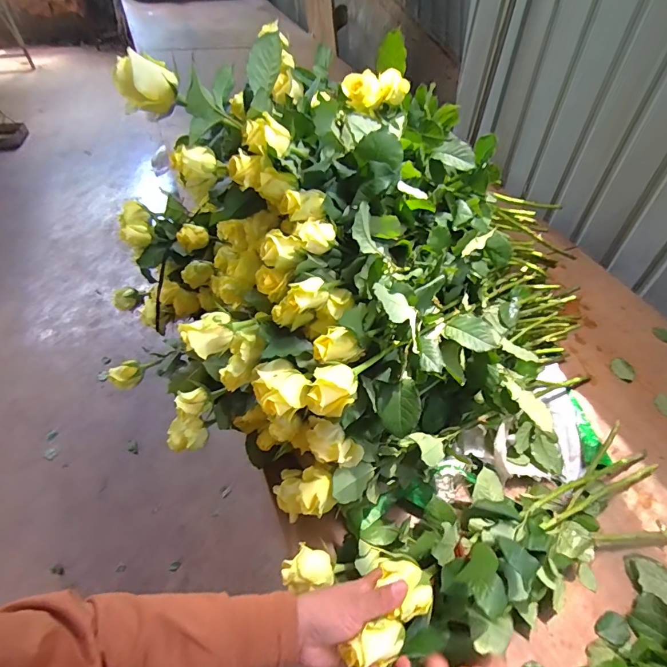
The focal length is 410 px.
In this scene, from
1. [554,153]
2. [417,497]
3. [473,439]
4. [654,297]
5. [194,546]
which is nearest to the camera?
[417,497]

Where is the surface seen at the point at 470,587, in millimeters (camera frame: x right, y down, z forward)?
(131, 243, 391)

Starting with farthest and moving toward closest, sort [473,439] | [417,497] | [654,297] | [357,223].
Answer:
[654,297] > [473,439] > [417,497] > [357,223]

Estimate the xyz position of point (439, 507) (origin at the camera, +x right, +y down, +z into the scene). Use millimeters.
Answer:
(137, 225, 529)

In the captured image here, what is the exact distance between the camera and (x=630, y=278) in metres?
1.068

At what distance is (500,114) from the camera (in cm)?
132.0

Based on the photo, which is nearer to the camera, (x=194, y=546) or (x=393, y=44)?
(x=393, y=44)

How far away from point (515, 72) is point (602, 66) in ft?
0.980

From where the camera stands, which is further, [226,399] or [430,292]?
[226,399]

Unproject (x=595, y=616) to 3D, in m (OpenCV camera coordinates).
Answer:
(0.326, 0.352, 0.508)

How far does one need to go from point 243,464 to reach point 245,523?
18.6 centimetres

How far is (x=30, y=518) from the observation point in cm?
132.4

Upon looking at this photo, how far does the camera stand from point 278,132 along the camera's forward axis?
0.482m

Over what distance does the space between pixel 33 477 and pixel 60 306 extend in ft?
2.847

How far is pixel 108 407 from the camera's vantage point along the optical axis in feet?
5.115

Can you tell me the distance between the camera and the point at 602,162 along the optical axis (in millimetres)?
1046

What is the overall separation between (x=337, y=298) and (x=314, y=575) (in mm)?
323

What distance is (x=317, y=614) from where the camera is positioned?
1.156 feet

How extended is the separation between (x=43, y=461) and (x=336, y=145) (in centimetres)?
151.6

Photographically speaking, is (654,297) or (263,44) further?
(654,297)

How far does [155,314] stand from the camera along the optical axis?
750mm

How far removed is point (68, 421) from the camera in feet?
5.298

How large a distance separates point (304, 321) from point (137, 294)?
20.33 inches
